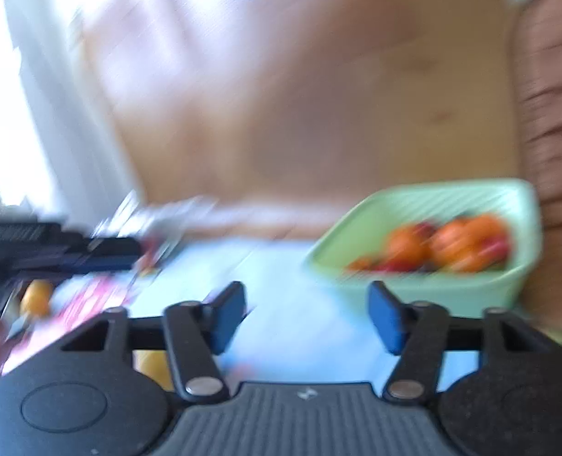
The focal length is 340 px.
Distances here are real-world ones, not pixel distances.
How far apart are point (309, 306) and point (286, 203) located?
8.43 inches

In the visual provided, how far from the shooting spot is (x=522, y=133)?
24.7 cm

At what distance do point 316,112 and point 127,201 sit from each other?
0.379m

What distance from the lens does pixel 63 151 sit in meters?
0.726

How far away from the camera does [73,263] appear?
184 mm

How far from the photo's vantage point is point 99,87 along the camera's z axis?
638 millimetres

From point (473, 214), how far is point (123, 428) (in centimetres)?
33.8

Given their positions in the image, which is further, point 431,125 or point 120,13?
point 120,13

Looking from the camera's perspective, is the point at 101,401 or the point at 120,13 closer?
the point at 101,401

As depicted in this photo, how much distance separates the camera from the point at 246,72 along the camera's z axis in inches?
15.44

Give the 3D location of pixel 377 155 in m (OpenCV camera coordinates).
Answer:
(0.108, -0.080, 0.364)

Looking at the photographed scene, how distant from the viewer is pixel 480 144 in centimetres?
28.8

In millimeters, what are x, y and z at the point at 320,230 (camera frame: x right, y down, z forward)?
(50, 4, 438)

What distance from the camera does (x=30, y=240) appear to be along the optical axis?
0.526 feet

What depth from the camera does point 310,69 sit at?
0.339 m

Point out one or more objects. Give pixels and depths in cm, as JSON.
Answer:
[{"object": "orange fruit", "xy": [36, 296], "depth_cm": 48.0}]

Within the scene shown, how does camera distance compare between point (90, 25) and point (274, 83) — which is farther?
point (90, 25)

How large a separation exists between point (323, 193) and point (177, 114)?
28.1 centimetres
